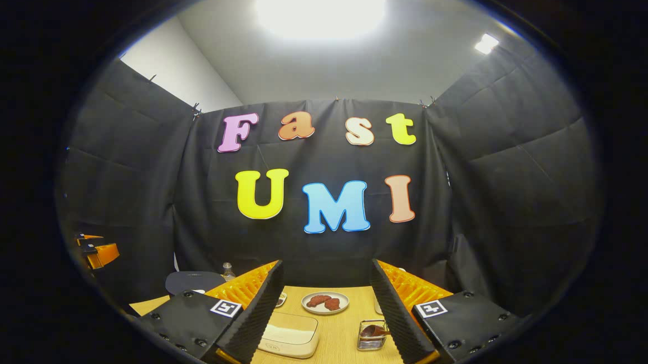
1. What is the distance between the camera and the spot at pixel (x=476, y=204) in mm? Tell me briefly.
Roughly 672mm.
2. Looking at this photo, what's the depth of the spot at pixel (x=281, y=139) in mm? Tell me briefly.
1162mm, roughly.
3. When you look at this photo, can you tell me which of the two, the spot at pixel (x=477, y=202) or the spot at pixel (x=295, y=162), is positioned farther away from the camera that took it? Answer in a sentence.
It would be the spot at pixel (x=295, y=162).
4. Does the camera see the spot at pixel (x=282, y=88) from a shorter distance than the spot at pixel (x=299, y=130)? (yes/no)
no
